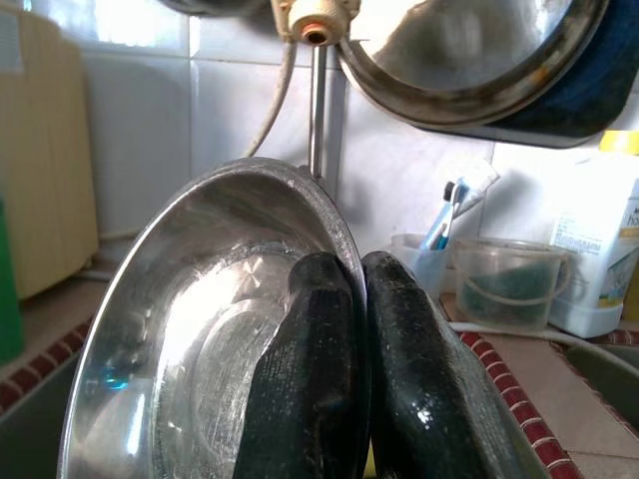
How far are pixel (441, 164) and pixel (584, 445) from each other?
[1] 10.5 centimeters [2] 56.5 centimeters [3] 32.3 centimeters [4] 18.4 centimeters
3
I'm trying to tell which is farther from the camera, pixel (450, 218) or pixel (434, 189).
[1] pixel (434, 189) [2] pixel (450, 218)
1
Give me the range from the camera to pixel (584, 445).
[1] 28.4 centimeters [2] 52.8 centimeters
1
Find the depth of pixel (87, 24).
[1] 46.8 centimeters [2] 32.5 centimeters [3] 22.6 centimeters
1
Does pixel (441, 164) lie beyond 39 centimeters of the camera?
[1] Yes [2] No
1
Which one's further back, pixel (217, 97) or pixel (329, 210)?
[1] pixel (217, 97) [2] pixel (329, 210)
1
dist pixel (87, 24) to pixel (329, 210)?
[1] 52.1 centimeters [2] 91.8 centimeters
1
